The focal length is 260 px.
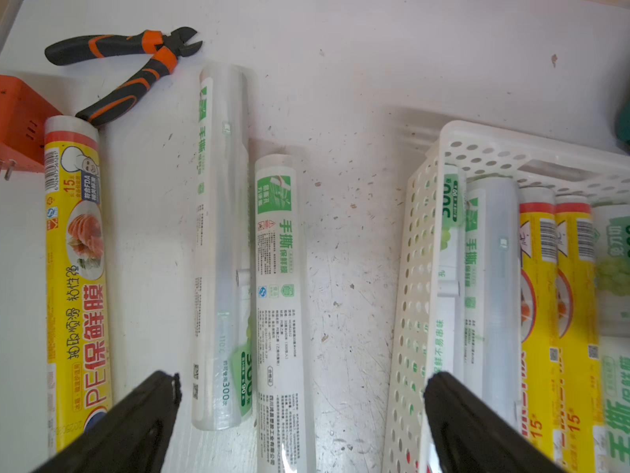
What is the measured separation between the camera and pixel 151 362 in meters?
0.237

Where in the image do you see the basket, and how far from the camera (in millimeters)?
[412,287], 244 millimeters

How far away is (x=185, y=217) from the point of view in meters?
0.265

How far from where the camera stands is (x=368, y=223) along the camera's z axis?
0.288 metres

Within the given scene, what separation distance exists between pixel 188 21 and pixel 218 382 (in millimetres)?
373

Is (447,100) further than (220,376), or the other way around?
(447,100)

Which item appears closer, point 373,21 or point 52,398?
point 52,398

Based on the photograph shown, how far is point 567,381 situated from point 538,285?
0.254 feet

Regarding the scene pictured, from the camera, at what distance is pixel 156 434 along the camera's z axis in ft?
0.278

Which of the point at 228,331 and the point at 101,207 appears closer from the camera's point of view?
the point at 228,331

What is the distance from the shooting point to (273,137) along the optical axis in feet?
0.963

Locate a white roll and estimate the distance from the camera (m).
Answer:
(278, 287), 0.217 m

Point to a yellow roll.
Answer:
(76,266)

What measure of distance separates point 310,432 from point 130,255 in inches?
8.80

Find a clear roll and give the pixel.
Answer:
(219, 245)

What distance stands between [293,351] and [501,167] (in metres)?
0.238

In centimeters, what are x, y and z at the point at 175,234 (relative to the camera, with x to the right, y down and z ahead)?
(-14.2, -0.2, 26.1)

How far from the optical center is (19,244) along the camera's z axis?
0.241 metres

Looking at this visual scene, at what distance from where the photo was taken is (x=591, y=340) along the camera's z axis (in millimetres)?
249

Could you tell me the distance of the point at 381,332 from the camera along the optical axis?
26.8cm

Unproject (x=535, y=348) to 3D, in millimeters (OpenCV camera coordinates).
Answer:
(196, 93, 247)
